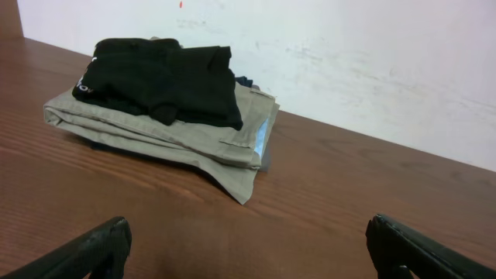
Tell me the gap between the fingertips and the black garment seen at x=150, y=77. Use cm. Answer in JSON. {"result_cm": 28.4}
